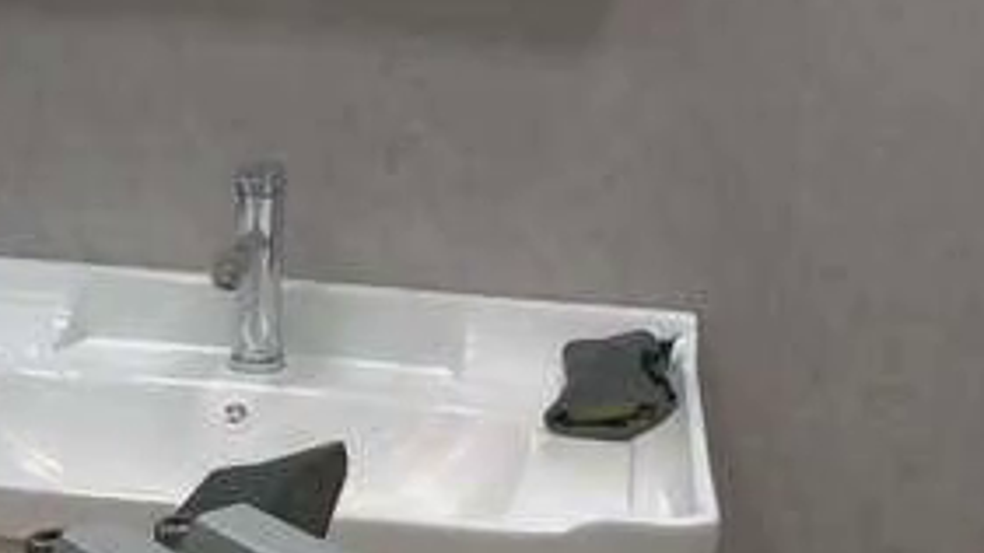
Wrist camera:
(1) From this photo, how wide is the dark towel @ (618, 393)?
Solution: Approx. 9.2 cm
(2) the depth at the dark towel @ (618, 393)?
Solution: Approx. 113.9 cm
